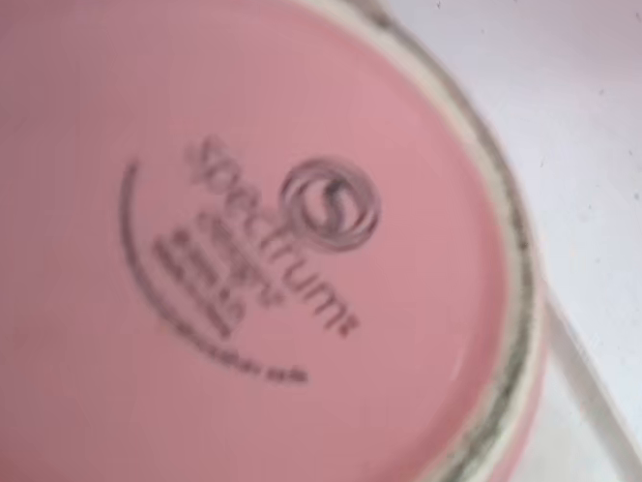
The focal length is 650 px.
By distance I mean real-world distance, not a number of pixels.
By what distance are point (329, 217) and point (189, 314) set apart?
1.9cm

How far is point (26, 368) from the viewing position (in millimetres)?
74

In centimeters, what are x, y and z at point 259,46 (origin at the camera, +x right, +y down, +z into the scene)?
(-0.6, -2.3, 9.3)

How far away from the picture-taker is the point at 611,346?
228 millimetres

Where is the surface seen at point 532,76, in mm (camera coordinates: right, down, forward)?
(91, -67, 273)

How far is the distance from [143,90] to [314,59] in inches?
0.83

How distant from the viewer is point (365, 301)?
82 millimetres

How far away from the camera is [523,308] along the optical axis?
87 mm

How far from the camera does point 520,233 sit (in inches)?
3.64

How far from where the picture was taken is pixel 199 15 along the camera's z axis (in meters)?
0.093

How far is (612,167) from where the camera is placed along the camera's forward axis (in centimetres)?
26.6

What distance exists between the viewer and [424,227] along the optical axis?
0.088 metres

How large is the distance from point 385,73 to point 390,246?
25 mm

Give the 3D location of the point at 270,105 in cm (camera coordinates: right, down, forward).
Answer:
(-0.5, -1.6, 9.0)

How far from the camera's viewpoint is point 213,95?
89 mm

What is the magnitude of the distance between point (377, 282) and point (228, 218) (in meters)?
0.018

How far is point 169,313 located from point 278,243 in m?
0.014
